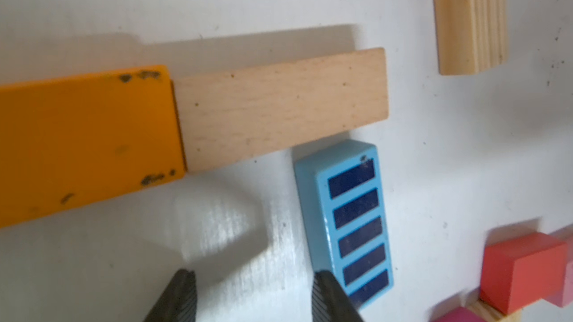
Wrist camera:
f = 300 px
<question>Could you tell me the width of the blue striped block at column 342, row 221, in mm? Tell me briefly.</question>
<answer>About 31 millimetres.</answer>
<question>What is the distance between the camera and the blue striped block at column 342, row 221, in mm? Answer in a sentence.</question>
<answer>I'd say 105 millimetres.</answer>
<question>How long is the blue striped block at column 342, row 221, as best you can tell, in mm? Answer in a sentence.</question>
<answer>My estimate is 57 millimetres.</answer>
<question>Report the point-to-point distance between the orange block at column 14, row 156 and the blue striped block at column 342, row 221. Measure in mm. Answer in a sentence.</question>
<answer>They're about 96 millimetres apart.</answer>
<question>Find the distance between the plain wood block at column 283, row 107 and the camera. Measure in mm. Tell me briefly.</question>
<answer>90 millimetres, roughly.</answer>
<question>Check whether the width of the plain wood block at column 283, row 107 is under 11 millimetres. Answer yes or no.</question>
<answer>no</answer>
